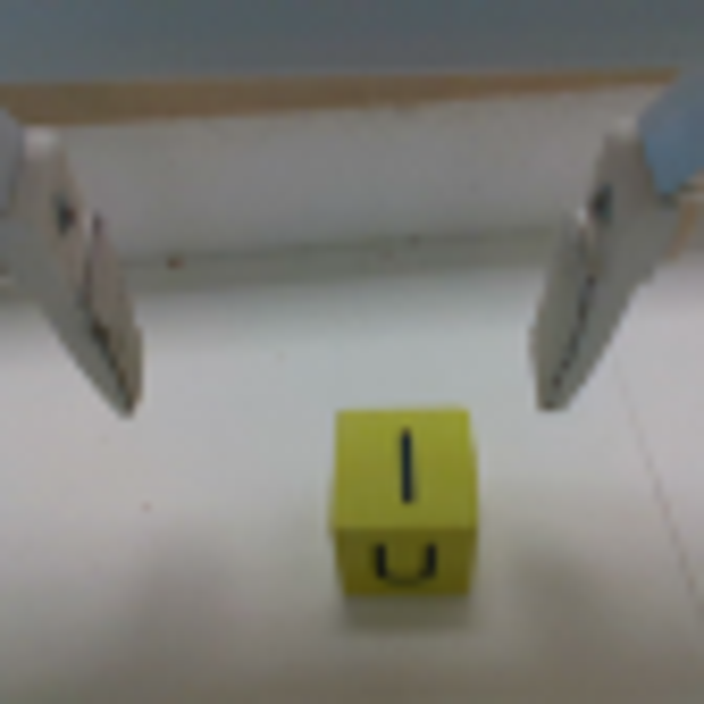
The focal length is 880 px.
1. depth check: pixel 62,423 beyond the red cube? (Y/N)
This image doesn't seem to have a red cube in it.
2. Estimate the true distance between pixel 29,481 and pixel 129,155. Report lengths in centimetres.
10.5 cm.
3. Where in the image do you see the can, and how far from the camera (in centimetres)?
I can't spot any can.
4. Tell me the distance from the viewpoint to pixel 71,389. Report lengths in centimetres.
27.0 cm.
